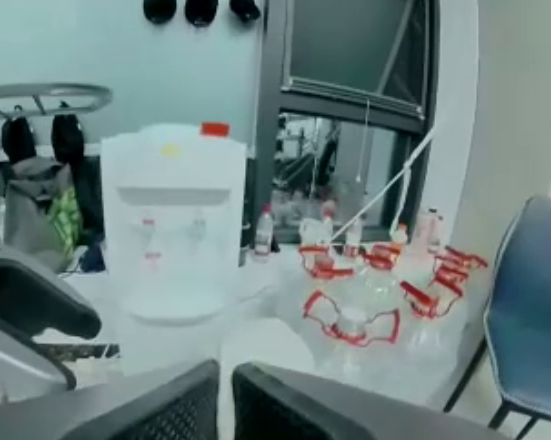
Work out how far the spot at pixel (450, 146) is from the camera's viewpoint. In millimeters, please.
1261 millimeters or so.
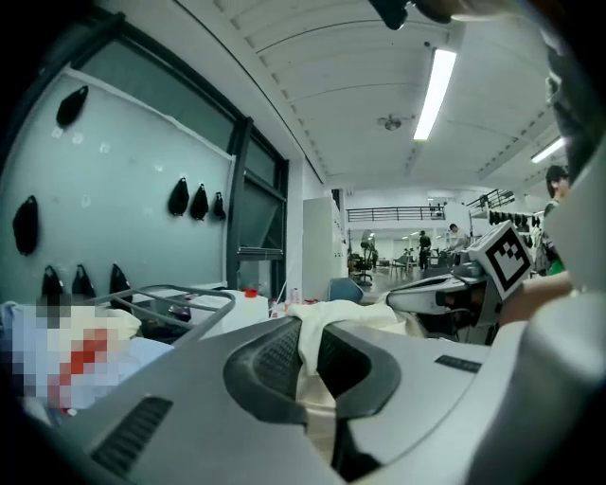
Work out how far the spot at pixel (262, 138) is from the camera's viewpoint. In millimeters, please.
1565 millimeters or so.
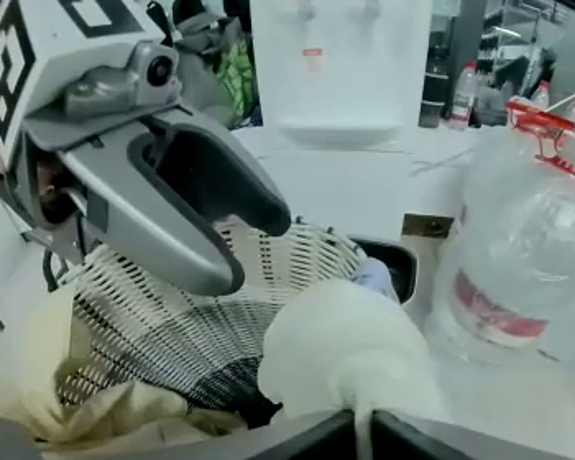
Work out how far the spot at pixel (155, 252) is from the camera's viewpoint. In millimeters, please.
103 millimeters or so.
